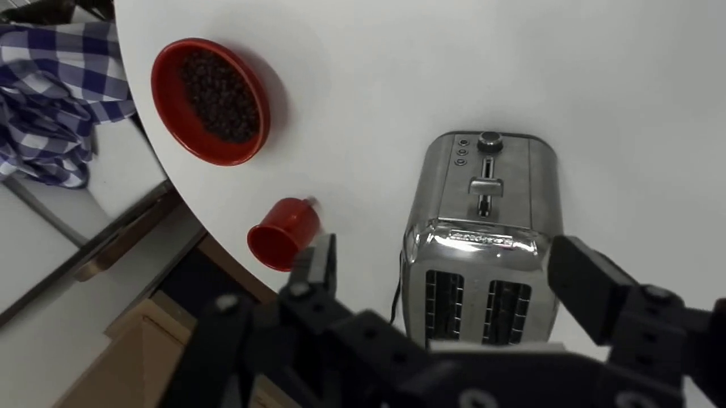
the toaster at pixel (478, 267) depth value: 38.2cm
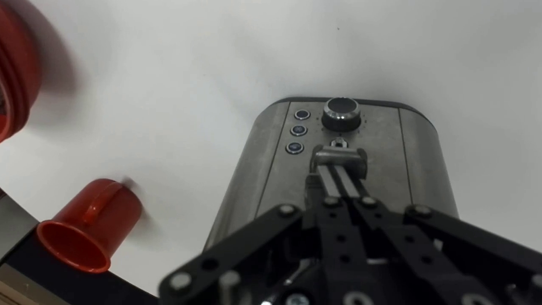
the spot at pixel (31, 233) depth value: 84.1cm
